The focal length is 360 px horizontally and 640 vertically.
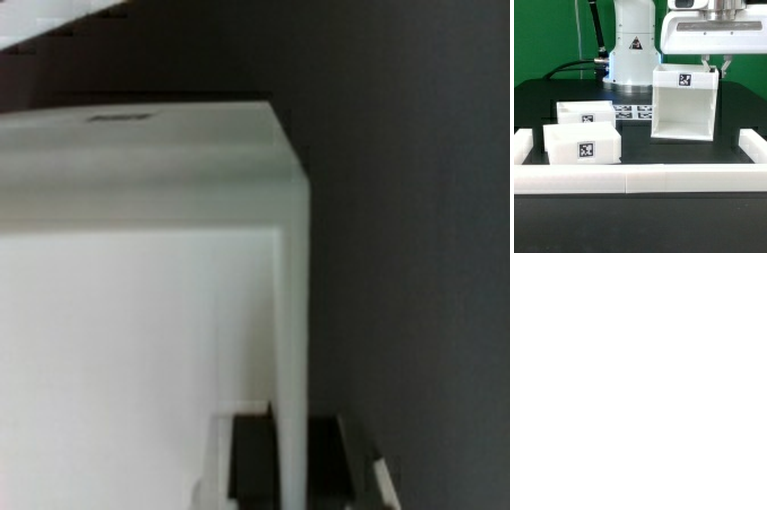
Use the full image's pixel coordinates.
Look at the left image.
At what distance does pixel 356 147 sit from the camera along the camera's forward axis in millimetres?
177

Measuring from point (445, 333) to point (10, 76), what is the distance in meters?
0.228

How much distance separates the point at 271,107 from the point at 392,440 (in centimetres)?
12.3

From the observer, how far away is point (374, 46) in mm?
171

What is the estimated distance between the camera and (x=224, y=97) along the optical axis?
17.2cm

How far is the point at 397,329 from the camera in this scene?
19.2cm

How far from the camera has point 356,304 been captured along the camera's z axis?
0.620 feet

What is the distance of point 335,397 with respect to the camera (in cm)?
19.6

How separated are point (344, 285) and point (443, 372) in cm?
6.2

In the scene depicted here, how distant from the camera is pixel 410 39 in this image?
17.1cm

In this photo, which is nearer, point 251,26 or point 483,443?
point 251,26

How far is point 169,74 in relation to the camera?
0.556ft

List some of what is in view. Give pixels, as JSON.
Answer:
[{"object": "thin wall", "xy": [292, 296]}]

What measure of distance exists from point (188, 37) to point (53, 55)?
0.062 metres

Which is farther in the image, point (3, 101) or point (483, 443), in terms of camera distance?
point (483, 443)

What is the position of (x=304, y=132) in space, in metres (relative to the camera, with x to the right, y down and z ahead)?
(0.022, -0.032, 0.175)

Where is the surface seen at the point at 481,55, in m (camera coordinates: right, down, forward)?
(0.107, -0.053, 0.173)

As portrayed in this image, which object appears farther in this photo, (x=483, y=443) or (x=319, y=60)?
(x=483, y=443)
